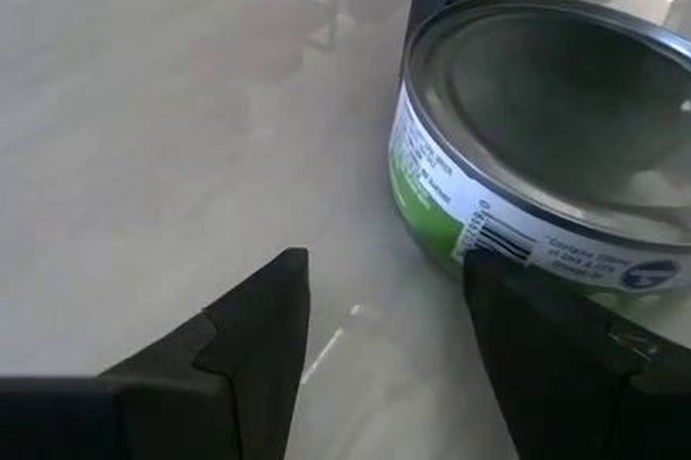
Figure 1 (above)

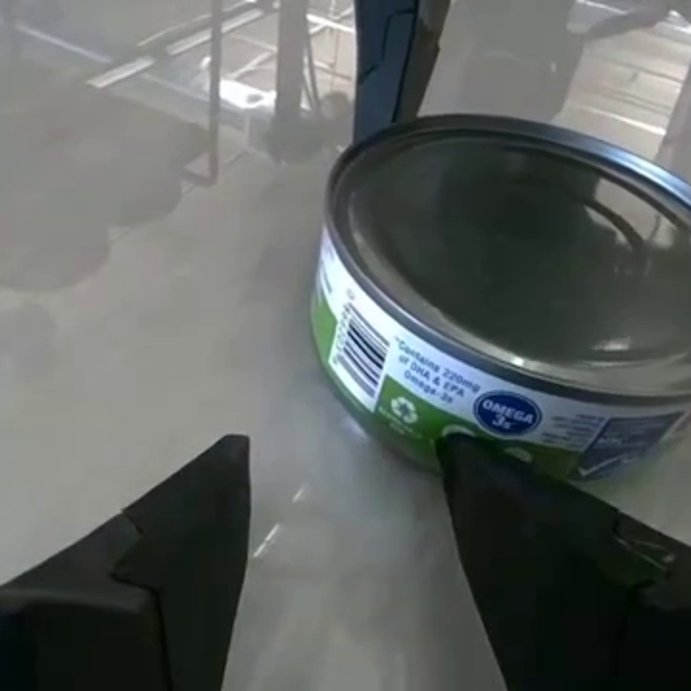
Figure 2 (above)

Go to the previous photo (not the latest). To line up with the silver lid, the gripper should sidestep right.
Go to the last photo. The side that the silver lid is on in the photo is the right.
